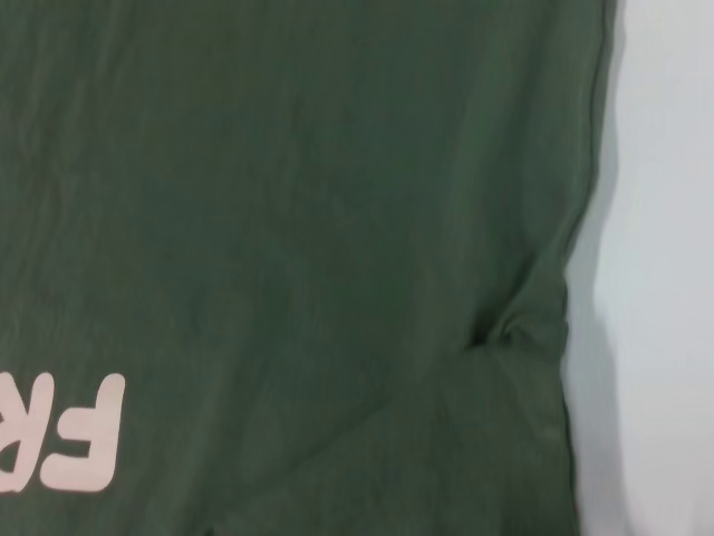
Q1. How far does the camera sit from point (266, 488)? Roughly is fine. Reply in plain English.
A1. It's roughly 10 inches from the lens.

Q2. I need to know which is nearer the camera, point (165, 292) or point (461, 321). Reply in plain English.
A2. Point (461, 321) is nearer.

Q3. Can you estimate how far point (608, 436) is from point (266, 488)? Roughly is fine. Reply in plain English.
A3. Roughly 5 inches in a straight line.

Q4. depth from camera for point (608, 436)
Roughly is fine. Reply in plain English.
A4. Looks like 9 inches.

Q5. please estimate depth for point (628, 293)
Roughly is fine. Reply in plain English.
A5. Approximately 9 inches.

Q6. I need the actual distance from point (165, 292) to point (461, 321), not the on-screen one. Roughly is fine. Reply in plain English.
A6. Just about 5 inches.

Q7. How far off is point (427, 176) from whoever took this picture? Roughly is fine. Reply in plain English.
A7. 11 inches from the camera.

